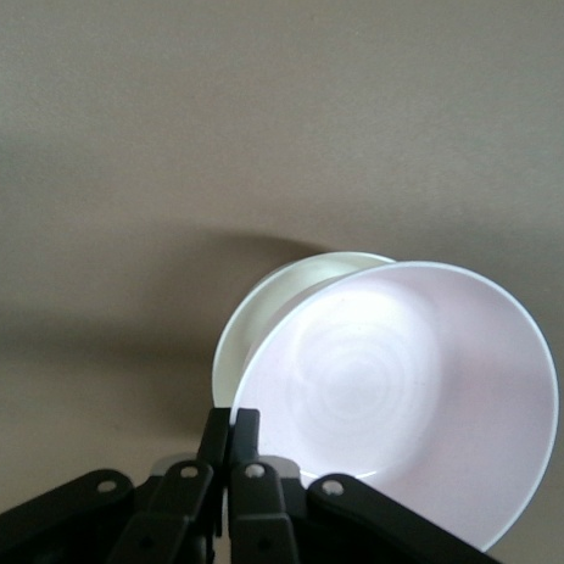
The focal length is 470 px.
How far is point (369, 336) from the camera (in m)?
0.193
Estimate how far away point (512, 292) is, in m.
0.262
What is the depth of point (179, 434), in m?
0.252
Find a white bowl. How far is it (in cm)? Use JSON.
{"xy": [403, 378], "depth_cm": 19.5}
